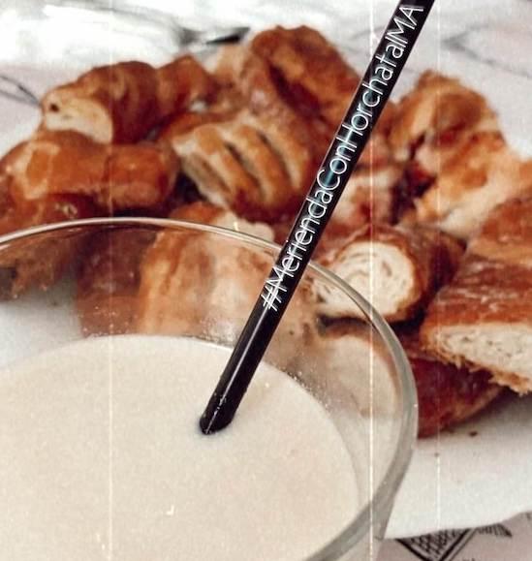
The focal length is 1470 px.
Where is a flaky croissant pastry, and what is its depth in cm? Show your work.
Position in the image: (125, 98)
Edges: (44, 117), (210, 80)
Apparent span = sqrt((210 - 44)^2 + (117 - 80)^2) = 170 px
True span ≈ 7.1 cm
Depth = focal length * true span / apparent span = 1470 * 7.1 / 170 = 61.4 cm
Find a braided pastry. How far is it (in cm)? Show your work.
Position in the image: (246, 164)
Edges: (163, 137), (308, 183)
Apparent span = sqrt((308 - 163)^2 + (183 - 137)^2) = 152 px
True span ≈ 6.3 cm
Depth = focal length * true span / apparent span = 1470 * 6.3 / 152 = 60.9 cm
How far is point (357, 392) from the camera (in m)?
0.52
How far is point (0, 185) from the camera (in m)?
0.61
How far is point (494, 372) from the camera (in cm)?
58.6
